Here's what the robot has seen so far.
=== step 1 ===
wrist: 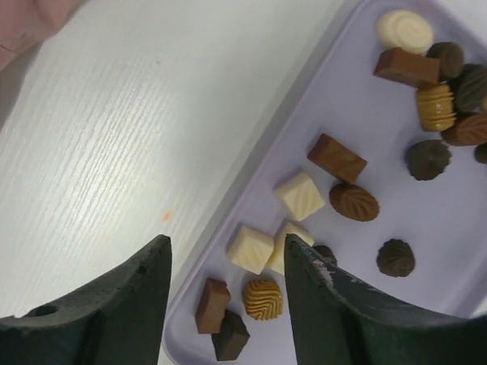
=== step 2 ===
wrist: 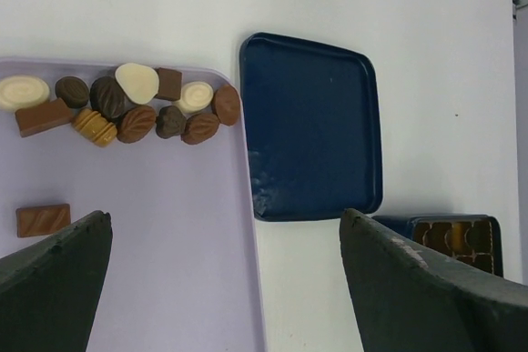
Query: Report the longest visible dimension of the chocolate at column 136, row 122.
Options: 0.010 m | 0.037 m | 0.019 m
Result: 0.037 m
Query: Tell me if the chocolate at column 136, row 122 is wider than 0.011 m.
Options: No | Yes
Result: Yes
